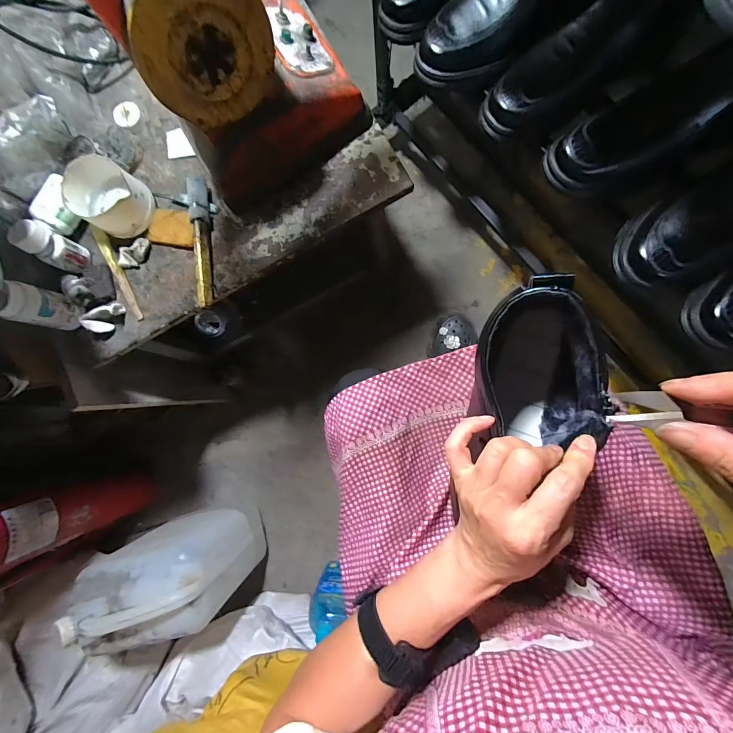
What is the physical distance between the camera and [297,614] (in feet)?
2.427

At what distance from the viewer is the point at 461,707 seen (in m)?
0.208

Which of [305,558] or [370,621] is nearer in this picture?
[370,621]

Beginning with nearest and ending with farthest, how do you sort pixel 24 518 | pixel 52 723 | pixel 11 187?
pixel 11 187 → pixel 24 518 → pixel 52 723

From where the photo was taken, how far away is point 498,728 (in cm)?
19.2

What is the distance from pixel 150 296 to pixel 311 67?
0.373 m

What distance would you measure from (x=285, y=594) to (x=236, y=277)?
0.751 metres

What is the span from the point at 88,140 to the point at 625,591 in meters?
0.880

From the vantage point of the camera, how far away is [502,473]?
198 mm

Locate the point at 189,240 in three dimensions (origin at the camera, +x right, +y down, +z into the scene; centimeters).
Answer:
(-25.8, -18.3, 47.5)

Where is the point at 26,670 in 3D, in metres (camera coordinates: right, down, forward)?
(-0.671, 0.601, 0.644)

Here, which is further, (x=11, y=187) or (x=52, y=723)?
(x=52, y=723)

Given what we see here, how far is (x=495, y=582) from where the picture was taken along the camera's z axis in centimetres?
22.9

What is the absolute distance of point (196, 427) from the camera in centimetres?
90.9

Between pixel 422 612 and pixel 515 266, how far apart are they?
0.794 metres

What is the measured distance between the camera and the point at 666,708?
17.9cm

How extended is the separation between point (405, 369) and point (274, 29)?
451 millimetres

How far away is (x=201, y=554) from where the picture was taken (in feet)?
1.909

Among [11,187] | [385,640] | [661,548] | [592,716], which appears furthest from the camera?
[11,187]

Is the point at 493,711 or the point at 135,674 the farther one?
the point at 135,674

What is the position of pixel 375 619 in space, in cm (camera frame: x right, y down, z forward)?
(0.7, 20.4, 26.4)

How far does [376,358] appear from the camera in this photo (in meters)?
0.768

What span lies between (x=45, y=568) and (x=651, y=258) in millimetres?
1223
